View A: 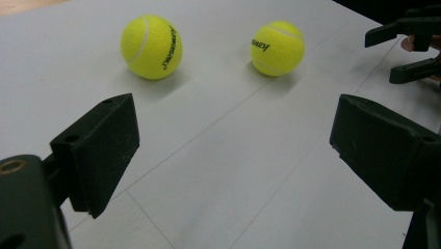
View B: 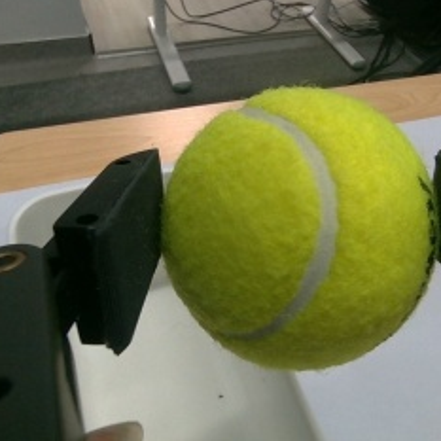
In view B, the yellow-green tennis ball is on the right.
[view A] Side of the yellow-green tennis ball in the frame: left.
